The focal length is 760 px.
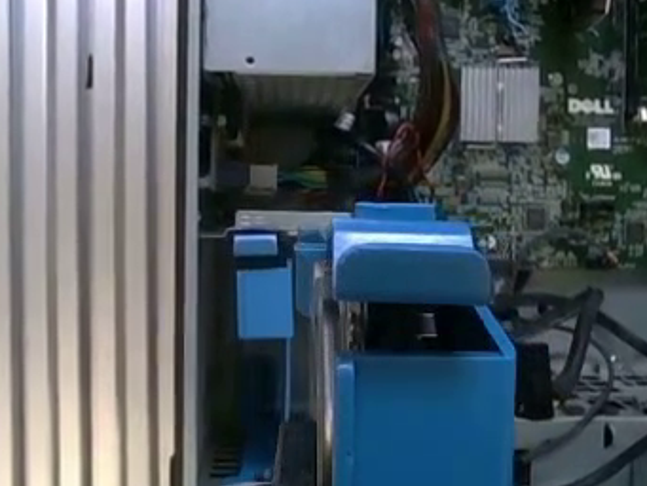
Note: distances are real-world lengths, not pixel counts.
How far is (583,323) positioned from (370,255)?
200 mm

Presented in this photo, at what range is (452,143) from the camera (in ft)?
1.38

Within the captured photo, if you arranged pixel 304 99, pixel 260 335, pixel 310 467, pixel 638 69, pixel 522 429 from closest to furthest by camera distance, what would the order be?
pixel 310 467 → pixel 260 335 → pixel 304 99 → pixel 522 429 → pixel 638 69

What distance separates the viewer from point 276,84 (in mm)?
289

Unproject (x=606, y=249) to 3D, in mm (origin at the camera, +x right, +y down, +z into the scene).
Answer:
(157, 4, 422)

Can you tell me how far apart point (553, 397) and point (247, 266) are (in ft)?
0.38

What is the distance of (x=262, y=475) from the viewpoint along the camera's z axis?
0.33m

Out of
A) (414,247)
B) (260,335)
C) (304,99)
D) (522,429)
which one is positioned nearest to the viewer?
(414,247)

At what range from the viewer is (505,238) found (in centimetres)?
42.9

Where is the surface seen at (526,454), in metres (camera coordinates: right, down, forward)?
(0.094, 0.098, 0.352)

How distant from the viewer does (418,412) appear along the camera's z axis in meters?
0.09

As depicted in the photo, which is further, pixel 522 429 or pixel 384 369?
pixel 522 429

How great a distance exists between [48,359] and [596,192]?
0.33 metres

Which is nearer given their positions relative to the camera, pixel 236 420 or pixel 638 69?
pixel 236 420

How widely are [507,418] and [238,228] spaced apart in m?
0.20

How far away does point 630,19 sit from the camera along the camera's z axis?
1.380 feet

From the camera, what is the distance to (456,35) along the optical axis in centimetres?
41.6

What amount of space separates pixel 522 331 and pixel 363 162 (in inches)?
5.97

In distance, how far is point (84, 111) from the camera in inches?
16.66

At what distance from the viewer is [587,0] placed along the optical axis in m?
0.36

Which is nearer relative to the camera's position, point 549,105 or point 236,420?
point 236,420

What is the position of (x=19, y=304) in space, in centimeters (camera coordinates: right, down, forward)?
(-17.2, 3.5, 42.1)

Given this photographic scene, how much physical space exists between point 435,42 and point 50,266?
0.802 feet
